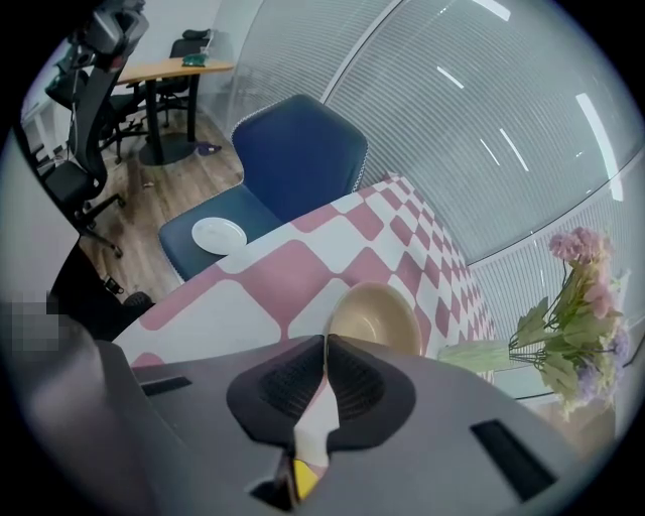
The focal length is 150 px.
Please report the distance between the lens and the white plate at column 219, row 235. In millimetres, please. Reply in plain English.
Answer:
The white plate at column 219, row 235 has a depth from the camera of 435 mm.
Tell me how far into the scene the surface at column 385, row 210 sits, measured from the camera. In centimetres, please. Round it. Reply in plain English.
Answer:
The camera is separated from the surface at column 385, row 210 by 35 cm.
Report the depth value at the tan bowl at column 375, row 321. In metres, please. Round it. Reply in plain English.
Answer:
Relative to the camera, the tan bowl at column 375, row 321 sits at a depth of 0.16 m.
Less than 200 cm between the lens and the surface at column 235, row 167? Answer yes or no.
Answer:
yes
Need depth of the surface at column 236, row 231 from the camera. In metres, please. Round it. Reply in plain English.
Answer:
In this image, the depth of the surface at column 236, row 231 is roughly 0.47 m.
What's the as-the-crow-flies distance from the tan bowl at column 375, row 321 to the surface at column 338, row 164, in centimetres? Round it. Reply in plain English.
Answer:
The tan bowl at column 375, row 321 and the surface at column 338, row 164 are 41 cm apart.
